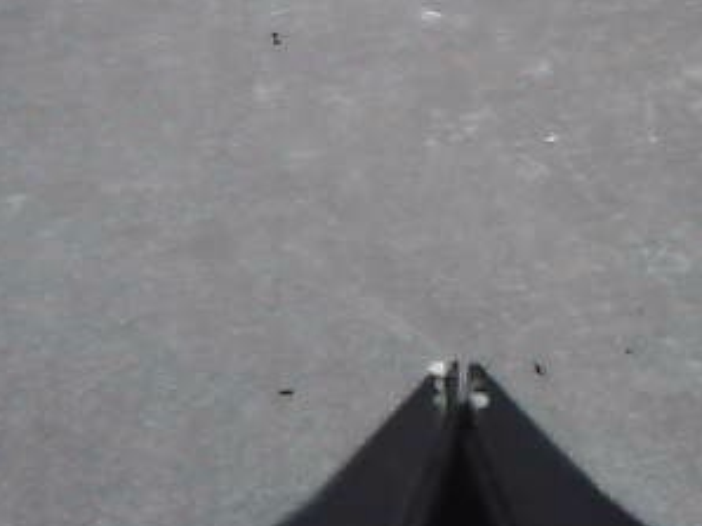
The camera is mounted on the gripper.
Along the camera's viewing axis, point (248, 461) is 29.7 cm out.
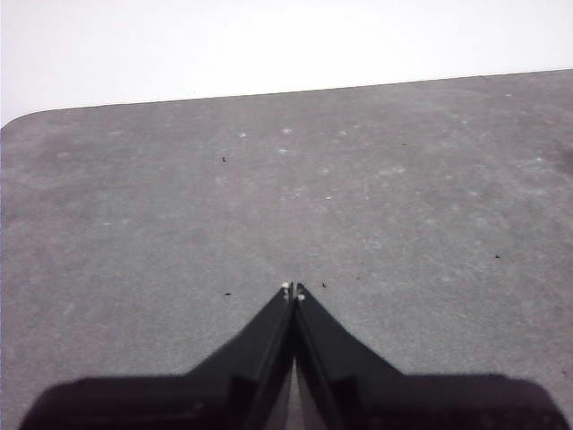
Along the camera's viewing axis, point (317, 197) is 42.9 cm out.
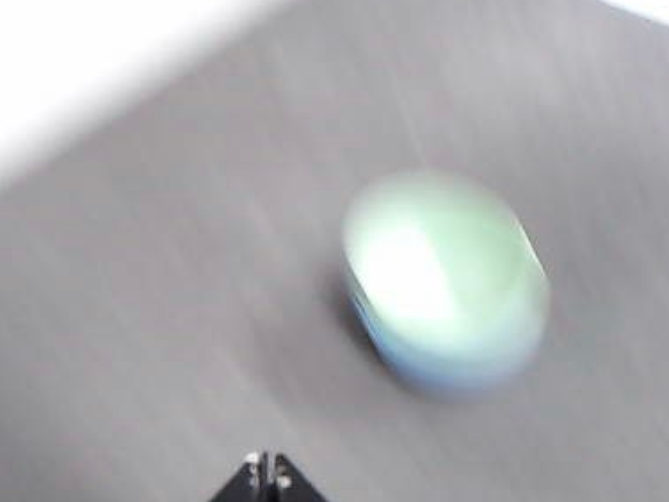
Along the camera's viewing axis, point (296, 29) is 98.9 cm out.
